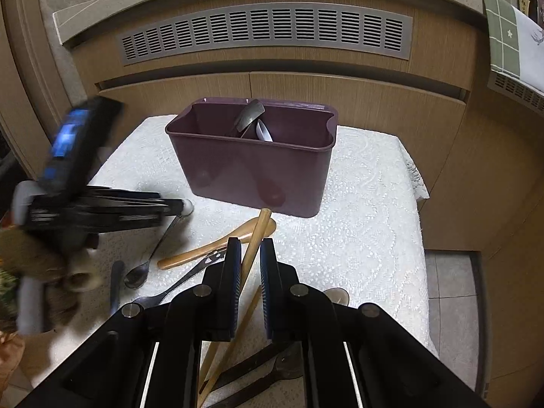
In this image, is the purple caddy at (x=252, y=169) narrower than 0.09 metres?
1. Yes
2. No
2
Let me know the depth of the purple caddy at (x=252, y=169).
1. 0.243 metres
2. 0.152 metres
1
